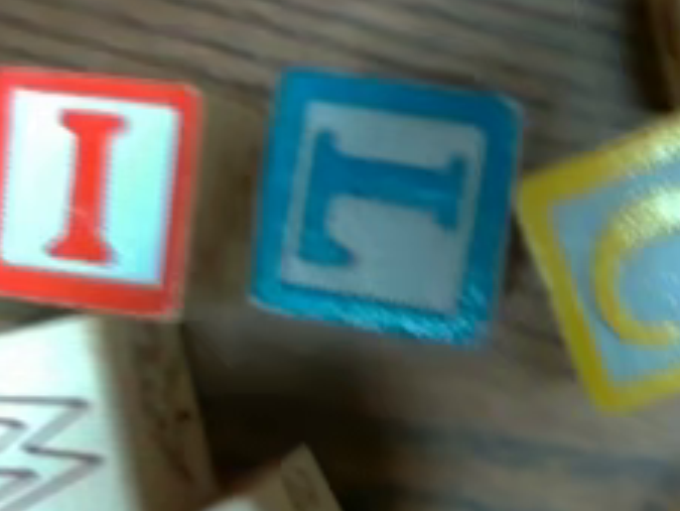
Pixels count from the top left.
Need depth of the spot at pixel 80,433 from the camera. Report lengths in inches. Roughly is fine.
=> Approx. 5 inches
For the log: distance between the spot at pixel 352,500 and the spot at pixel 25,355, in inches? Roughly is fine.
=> Approx. 2 inches
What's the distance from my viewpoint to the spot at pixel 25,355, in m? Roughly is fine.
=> Approx. 0.13 meters
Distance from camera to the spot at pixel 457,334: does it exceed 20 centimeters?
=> No
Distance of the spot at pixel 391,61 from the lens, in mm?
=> Approx. 147 millimeters
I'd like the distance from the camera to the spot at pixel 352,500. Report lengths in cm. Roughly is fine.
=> Approx. 15 centimeters
